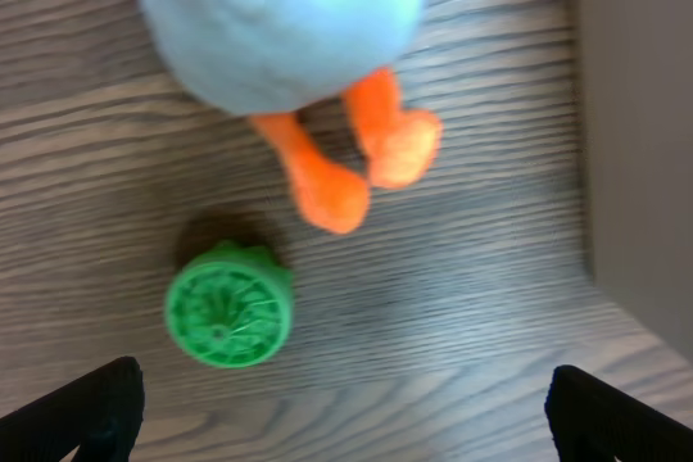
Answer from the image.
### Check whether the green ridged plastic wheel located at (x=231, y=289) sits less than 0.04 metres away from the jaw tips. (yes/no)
No.

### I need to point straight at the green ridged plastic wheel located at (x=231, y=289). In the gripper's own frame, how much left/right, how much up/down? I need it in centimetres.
Left 4.5 centimetres, then down 2.0 centimetres.

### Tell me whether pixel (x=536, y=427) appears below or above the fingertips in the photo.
Below.

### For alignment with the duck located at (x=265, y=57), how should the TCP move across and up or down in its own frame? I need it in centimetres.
Left 1.9 centimetres, then up 6.6 centimetres.

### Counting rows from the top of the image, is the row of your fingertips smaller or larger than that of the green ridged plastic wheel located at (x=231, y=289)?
Larger.

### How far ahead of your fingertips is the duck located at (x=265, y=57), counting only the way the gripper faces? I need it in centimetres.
Approximately 3.6 centimetres.

